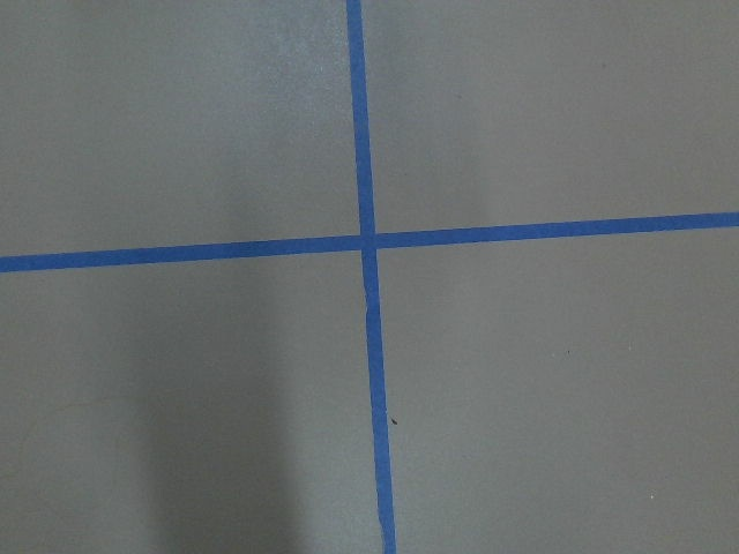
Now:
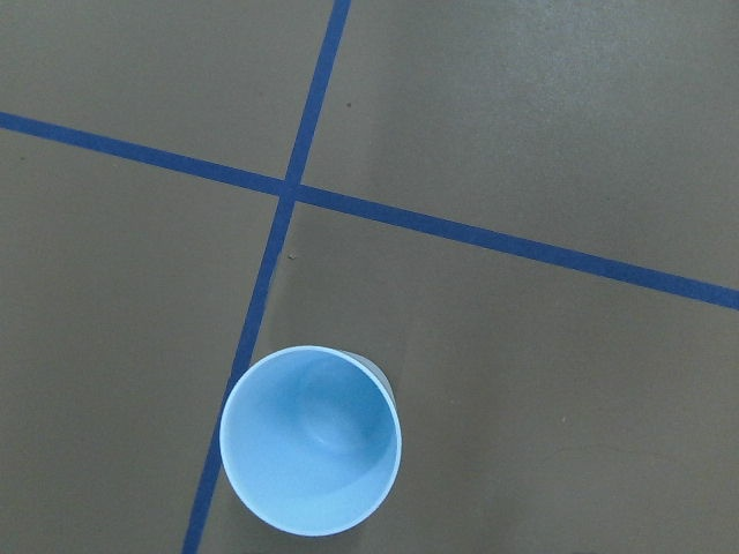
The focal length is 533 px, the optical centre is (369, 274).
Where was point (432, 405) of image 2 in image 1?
out of view
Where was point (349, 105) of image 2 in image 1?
out of view
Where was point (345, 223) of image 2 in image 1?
out of view
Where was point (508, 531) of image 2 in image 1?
[18, 503]
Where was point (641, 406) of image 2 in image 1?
[89, 363]
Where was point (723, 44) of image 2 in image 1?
[63, 56]
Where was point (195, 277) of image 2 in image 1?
out of view
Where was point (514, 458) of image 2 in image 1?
[3, 442]
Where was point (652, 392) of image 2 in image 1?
[95, 349]
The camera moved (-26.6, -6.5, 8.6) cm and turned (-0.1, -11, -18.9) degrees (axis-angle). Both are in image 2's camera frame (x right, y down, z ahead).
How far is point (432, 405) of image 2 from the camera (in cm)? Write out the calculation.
Match in image 1: out of view, so can't triangulate
Depth by eye ≈ 29.8 cm
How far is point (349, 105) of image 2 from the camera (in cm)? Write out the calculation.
Match in image 1: out of view, so can't triangulate
Depth by eye ≈ 31.1 cm
